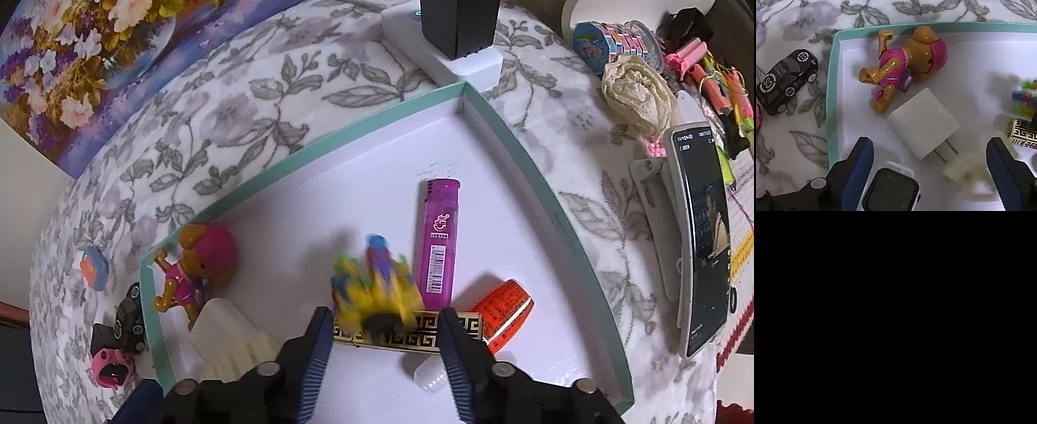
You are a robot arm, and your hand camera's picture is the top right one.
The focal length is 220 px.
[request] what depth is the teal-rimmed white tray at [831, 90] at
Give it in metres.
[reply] approximately 0.164 metres
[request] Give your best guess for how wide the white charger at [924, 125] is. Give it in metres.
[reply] approximately 0.042 metres
